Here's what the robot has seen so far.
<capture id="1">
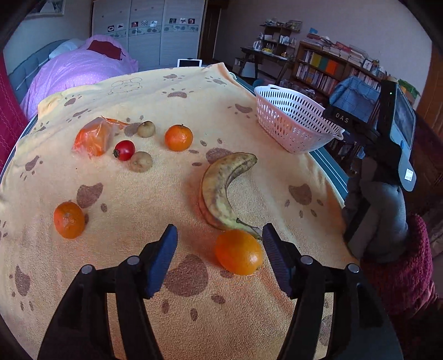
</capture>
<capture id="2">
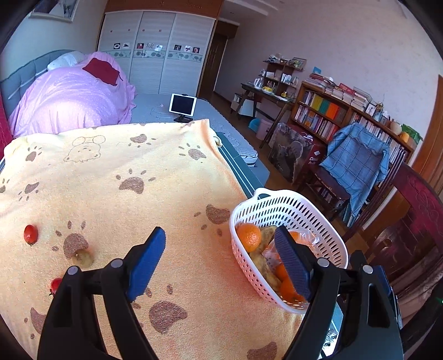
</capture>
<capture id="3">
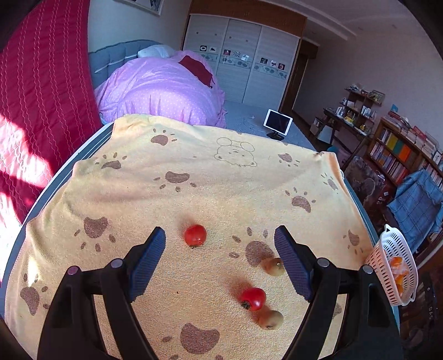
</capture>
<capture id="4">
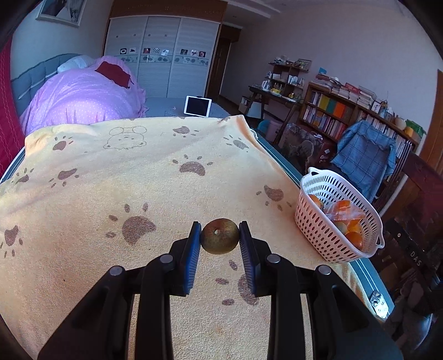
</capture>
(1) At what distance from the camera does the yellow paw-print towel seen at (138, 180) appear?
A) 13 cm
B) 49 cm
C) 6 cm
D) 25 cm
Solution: D
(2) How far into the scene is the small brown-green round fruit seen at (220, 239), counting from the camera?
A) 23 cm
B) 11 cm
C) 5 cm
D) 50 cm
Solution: B
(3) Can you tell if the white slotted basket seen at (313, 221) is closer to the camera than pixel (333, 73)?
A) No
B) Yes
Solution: B
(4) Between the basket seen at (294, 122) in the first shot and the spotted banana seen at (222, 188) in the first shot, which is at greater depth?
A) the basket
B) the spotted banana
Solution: A
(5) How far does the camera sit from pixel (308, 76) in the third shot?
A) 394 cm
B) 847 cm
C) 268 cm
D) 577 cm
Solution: A
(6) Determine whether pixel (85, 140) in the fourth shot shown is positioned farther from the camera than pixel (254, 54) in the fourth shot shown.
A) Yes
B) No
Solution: B
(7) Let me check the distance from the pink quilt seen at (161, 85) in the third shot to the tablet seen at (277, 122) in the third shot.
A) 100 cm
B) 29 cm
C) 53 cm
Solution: A
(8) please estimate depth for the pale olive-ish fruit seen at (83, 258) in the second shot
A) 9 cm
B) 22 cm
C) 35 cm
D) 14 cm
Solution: D
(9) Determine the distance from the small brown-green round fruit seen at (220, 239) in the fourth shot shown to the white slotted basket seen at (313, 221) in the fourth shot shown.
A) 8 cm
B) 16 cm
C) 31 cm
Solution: B
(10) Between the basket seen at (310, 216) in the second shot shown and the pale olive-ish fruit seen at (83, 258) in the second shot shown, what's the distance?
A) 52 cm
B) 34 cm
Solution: B
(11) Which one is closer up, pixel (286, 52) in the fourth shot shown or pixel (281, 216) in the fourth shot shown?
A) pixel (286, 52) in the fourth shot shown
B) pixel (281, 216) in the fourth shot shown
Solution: B
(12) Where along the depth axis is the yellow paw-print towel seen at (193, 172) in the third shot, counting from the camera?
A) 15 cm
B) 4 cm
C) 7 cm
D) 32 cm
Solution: D
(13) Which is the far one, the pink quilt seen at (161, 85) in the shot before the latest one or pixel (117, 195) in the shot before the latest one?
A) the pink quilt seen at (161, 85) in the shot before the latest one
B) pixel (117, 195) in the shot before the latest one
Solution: A
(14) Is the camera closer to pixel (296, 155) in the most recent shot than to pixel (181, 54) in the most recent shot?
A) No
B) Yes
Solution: B
